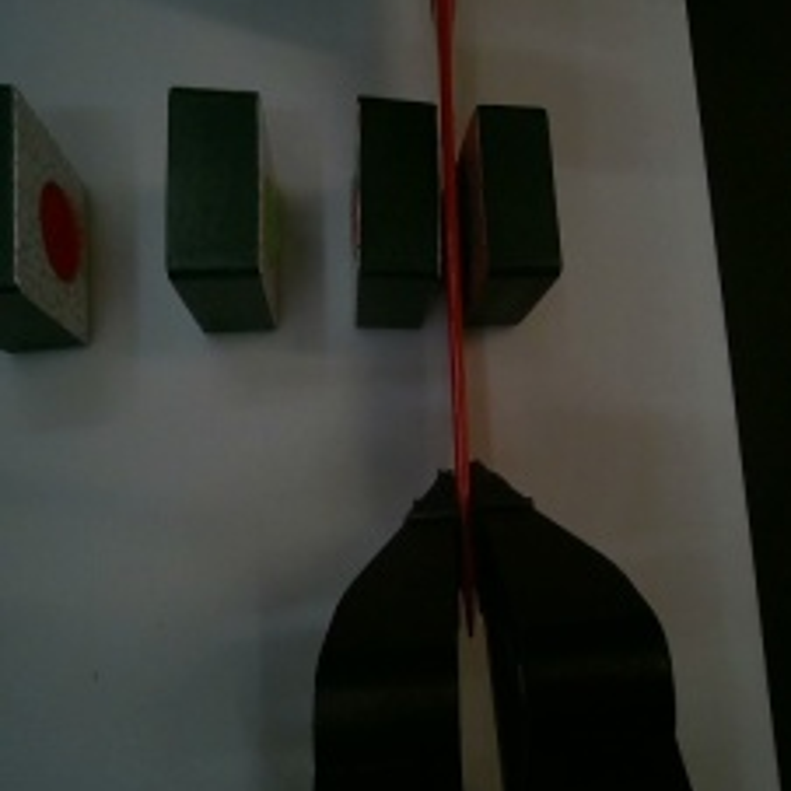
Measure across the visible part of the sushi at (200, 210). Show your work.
Actual size ≈ 2.0 cm
Opposite edges: (166, 210), (260, 210)
Size in the image = 260 - 166 = 94 px
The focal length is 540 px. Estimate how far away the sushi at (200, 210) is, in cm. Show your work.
Depth = focal length × actual size / size in the image = 540 × 2.0 / 94 = 11.5 cm
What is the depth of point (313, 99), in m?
0.16
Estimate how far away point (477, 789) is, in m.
0.15
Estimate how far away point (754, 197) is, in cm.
18.0
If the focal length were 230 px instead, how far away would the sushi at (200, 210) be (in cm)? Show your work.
Depth = focal length × actual size / size in the image = 230 × 2.0 / 94 = 4.9 cm
